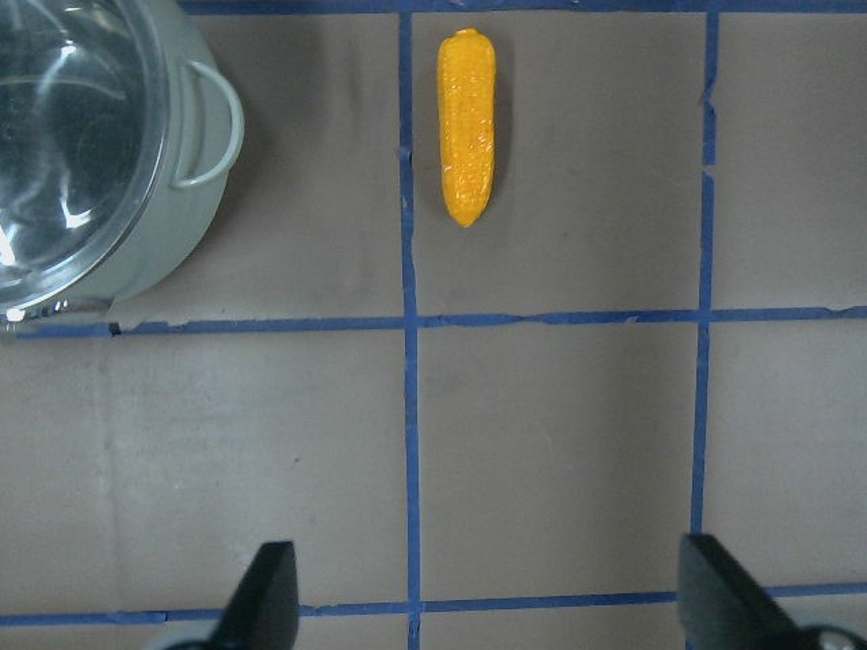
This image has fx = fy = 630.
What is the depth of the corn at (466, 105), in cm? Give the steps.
True size ≈ 13.9 cm
Edge pixels: (466, 29), (466, 226)
Size in the image = 226 - 29 = 197 px
Depth = focal length · true size / size in the image = 630 · 13.9 / 197 = 44.5 cm
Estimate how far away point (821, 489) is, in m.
0.524
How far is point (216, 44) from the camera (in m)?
0.466
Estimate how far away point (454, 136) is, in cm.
44.7
